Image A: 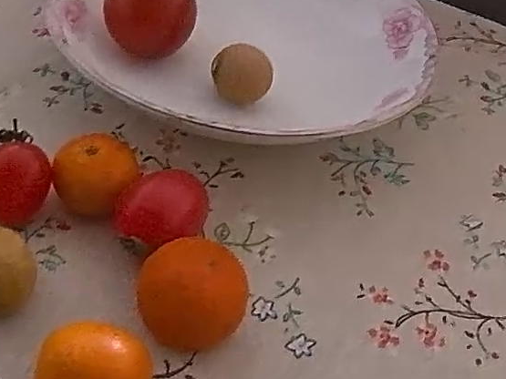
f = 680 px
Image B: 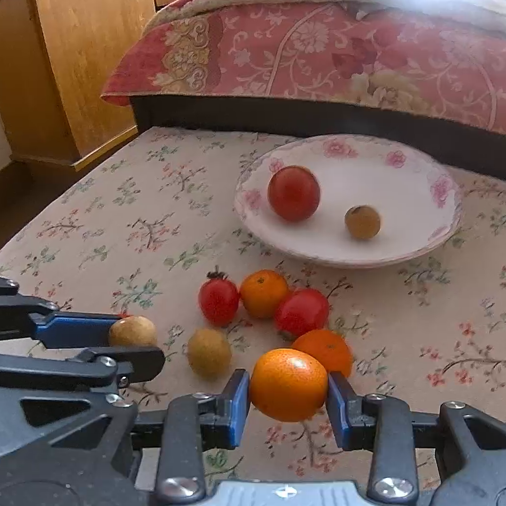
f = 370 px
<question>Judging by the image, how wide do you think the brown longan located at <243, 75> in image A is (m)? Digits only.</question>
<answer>0.027</answer>
